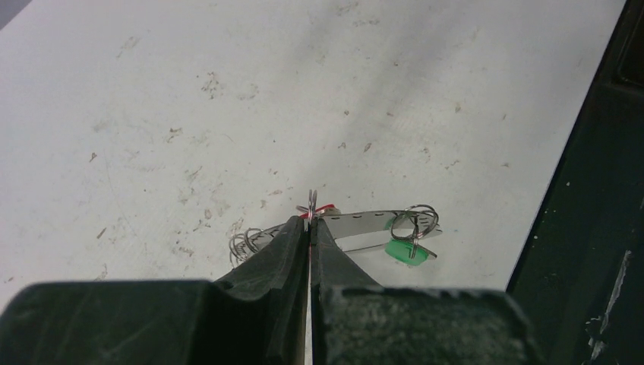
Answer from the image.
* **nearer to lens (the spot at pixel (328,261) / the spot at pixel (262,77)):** the spot at pixel (328,261)
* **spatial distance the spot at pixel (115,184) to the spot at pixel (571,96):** 46.4 centimeters
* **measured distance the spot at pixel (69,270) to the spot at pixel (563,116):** 49.4 centimeters
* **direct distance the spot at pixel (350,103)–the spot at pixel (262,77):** 10.6 centimeters
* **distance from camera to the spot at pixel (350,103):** 33.9 centimeters
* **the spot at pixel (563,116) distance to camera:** 30.3 centimeters
